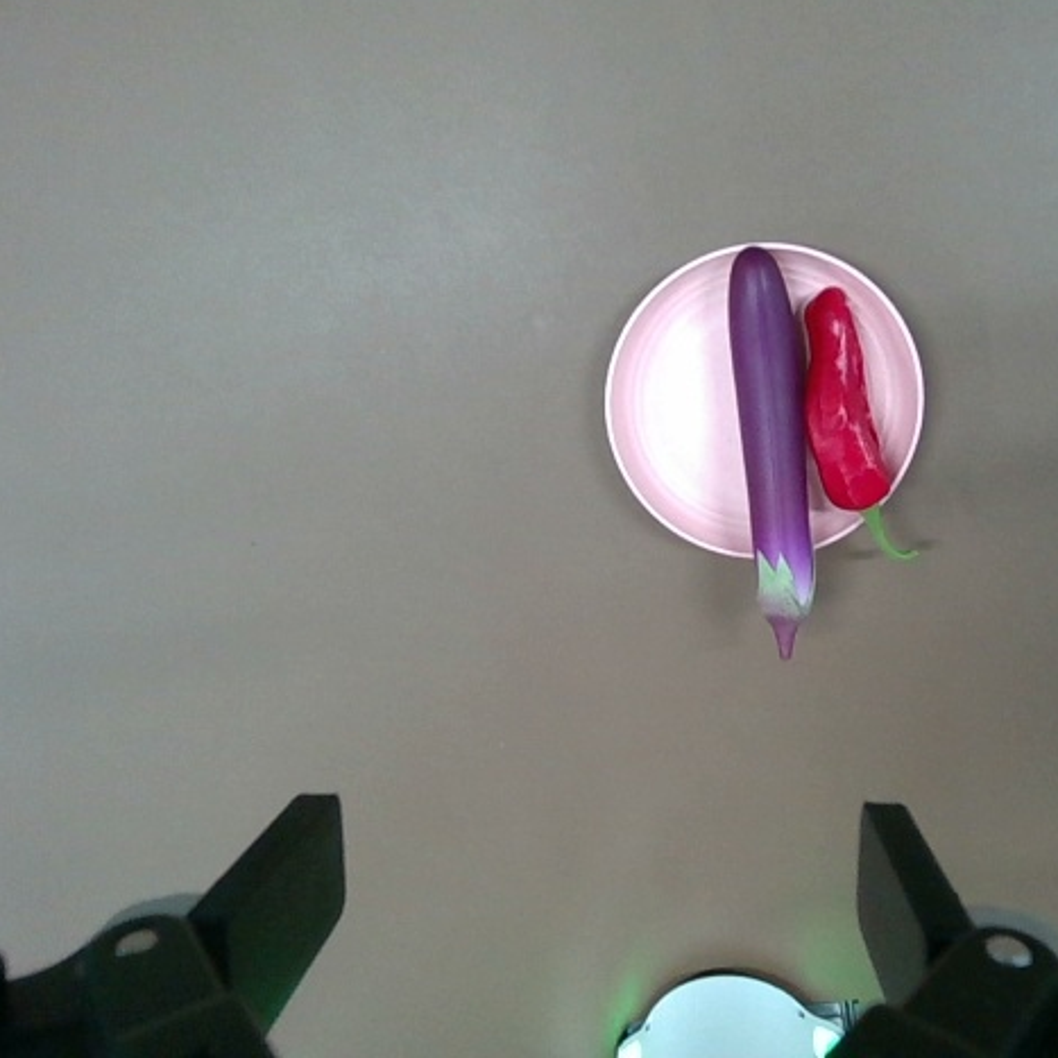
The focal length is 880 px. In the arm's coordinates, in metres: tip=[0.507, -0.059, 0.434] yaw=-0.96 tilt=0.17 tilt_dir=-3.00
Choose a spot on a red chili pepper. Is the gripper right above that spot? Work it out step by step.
Red chili pepper: at (839, 413)
Where the gripper would land: (691, 464)
Offset right in the image ~ 0.090 m
Offset up in the image ~ 0.038 m
Image right, in the arm's axes = (cos(yaw), sin(yaw)) = (cos(-0.96), sin(-0.96)) = (0.574, -0.819)
Image up, in the arm's axes = (-sin(yaw), cos(yaw)) = (0.819, 0.574)
Move = offset right * image right + offset up * image up = 0.090 * (0.574, -0.819) + 0.038 * (0.819, 0.574) = (0.083, -0.052) m
Goal = tip + move = (0.507, -0.059) + (0.083, -0.052) = (0.590, -0.111) m
Length of the move = sqrt(0.083**2 + (-0.052)**2) = 0.098 m
Lined up (within 0.02 m)? 0.098 >= 0.02, so no
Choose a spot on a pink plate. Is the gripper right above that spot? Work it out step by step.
Pink plate: at (673, 424)
Where the gripper would land: (691, 464)
Offset right in the image ~ -0.011 m
Offset up in the image ~ 0.026 m
Image right, in the arm's axes = (cos(yaw), sin(yaw)) = (cos(-0.96), sin(-0.96)) = (0.574, -0.819)
Image up, in the arm's axes = (-sin(yaw), cos(yaw)) = (0.819, 0.574)
Move = offset right * image right + offset up * image up = -0.011 * (0.574, -0.819) + 0.026 * (0.819, 0.574) = (0.015, 0.024) m
Goal = tip + move = (0.507, -0.059) + (0.015, 0.024) = (0.522, -0.035) m
Length of the move = sqrt(0.015**2 + 0.024**2) = 0.028 m
Lined up (within 0.02 m)? 0.028 >= 0.02, so no
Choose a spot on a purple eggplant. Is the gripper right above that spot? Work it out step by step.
Purple eggplant: at (769, 361)
Where the gripper would land: (691, 464)
Offset right in the image ~ 0.047 m
Offset up in the image ~ 0.069 m
Image right, in the arm's axes = (cos(yaw), sin(yaw)) = (cos(-0.96), sin(-0.96)) = (0.574, -0.819)
Image up, in the arm's axes = (-sin(yaw), cos(yaw)) = (0.819, 0.574)
Move = offset right * image right + offset up * image up = 0.047 * (0.574, -0.819) + 0.069 * (0.819, 0.574) = (0.083, 0.001) m
Goal = tip + move = (0.507, -0.059) + (0.083, 0.001) = (0.590, -0.058) m
Length of the move = sqrt(0.083**2 + 0.001**2) = 0.083 m
Lined up (within 0.02 m)? 0.083 >= 0.02, so no
